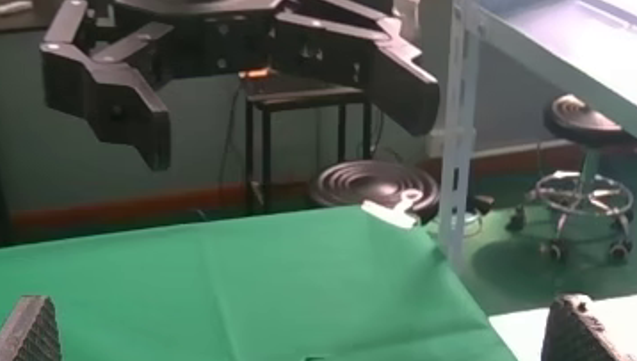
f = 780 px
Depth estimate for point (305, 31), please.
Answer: 34cm or so.
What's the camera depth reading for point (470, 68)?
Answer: Point (470, 68) sits about 78cm away.
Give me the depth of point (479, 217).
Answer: Point (479, 217) sits about 265cm away.
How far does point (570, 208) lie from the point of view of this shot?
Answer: That's 245cm.
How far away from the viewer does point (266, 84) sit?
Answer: It's 227cm away.
